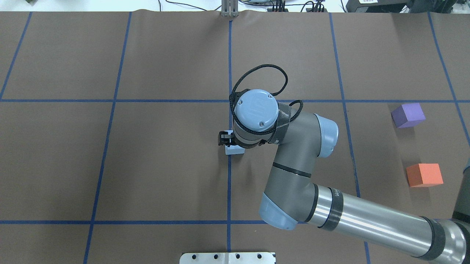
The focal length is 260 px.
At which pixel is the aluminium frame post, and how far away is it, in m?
(229, 8), 0.991 m
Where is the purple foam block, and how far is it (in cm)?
(406, 114), 82.2 cm
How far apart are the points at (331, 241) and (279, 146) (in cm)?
43.2
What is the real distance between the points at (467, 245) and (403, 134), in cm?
48.4
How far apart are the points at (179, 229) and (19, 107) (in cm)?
69.2
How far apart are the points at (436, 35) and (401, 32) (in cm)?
13.6
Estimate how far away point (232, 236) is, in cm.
74.4
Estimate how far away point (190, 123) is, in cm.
86.6
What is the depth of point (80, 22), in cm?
101.9
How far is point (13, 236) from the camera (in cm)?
73.1
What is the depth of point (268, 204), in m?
0.469
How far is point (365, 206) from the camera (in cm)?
46.6
